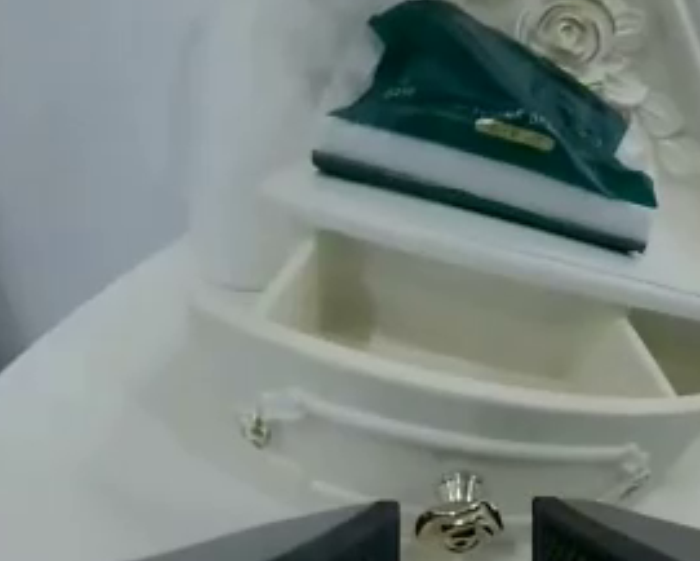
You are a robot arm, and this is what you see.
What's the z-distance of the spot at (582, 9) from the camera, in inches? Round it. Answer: 7
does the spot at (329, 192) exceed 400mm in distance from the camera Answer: no
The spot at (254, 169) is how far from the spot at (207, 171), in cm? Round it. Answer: 3
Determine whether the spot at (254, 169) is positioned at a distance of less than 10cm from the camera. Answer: no
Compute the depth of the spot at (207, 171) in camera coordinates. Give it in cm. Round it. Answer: 24
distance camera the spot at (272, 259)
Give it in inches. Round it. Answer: 10
